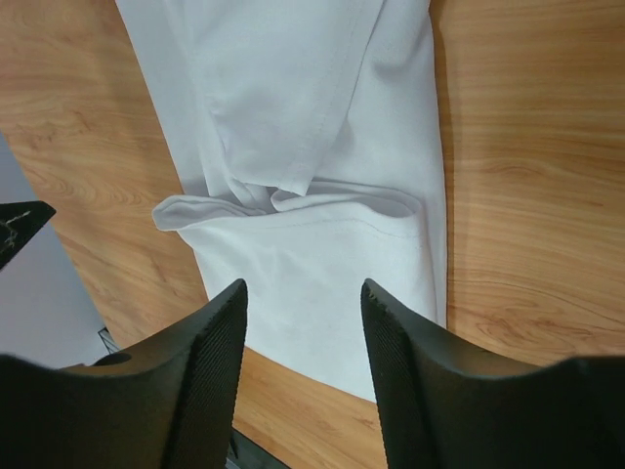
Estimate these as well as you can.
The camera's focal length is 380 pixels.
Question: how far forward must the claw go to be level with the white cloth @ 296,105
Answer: 95 millimeters

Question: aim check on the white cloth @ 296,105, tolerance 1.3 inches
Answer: yes

